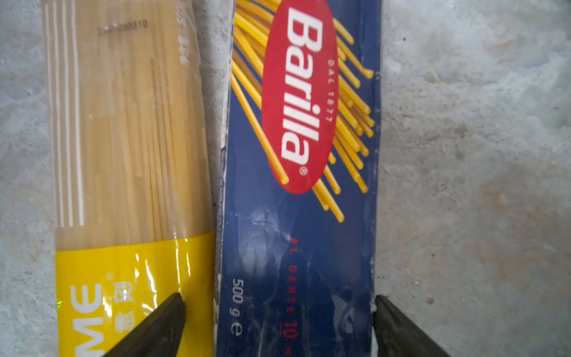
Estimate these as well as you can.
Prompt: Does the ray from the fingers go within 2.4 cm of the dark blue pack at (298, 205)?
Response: no

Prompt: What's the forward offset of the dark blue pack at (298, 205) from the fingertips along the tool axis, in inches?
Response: 0.5

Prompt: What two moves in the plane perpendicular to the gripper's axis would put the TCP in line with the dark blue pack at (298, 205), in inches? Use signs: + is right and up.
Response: 0.4, 1.7

